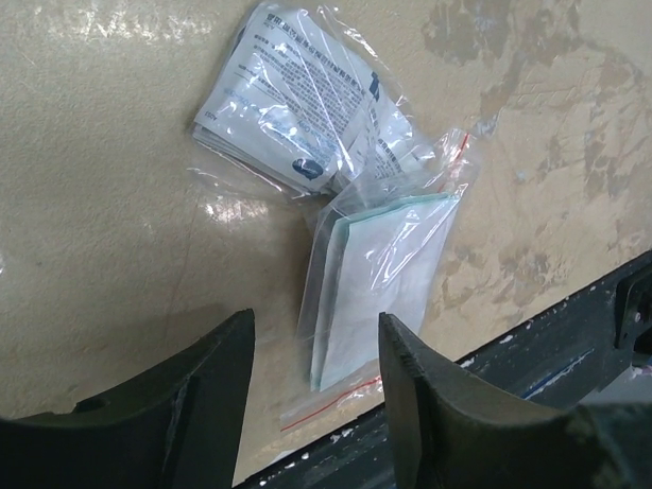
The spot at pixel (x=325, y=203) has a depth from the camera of 0.17 m.
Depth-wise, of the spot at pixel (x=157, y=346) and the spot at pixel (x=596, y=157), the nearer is the spot at pixel (x=157, y=346).
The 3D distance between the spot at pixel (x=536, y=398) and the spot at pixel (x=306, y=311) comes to 0.24 m.
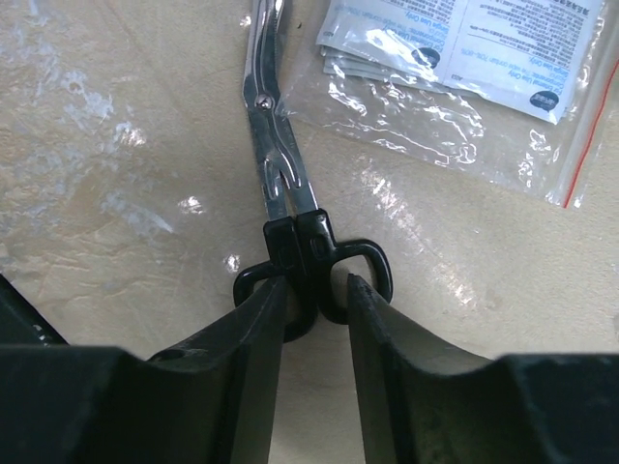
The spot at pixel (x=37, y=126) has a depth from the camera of 0.14 m.
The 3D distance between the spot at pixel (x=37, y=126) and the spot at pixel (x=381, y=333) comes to 0.15 m.
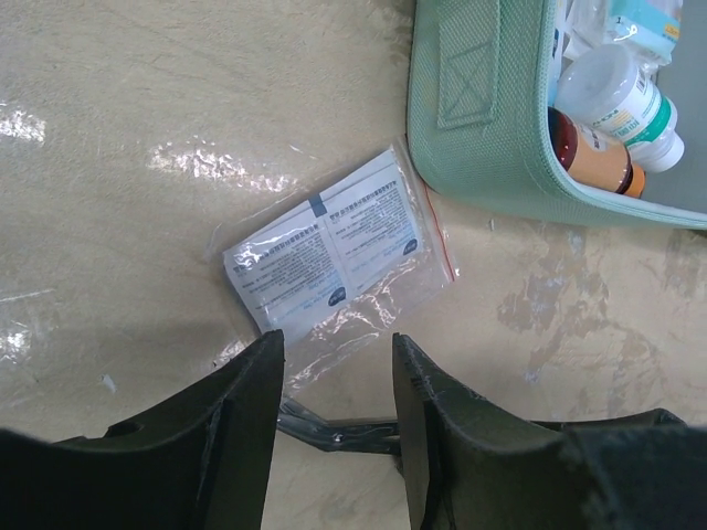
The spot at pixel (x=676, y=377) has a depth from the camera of 0.42 m.
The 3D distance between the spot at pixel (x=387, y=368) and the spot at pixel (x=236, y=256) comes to 0.11 m.
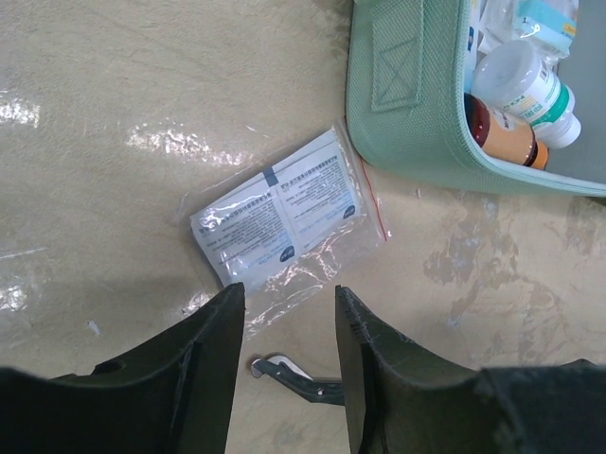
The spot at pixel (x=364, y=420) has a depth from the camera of 0.07 m.
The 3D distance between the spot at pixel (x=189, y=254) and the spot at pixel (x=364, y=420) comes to 0.14 m.
